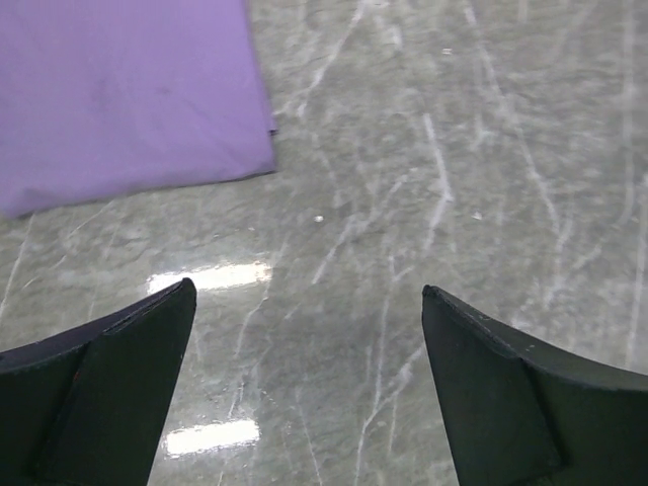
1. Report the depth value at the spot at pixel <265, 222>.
Close to 40.3 cm.
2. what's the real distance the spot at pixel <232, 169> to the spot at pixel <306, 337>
Somewhere around 18.2 cm.
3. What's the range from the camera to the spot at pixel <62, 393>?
Depth: 7.5 cm.
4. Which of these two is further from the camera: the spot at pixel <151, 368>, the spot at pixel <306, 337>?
I think the spot at pixel <306, 337>.
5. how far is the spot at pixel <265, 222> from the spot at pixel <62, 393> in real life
33.2 cm or so.
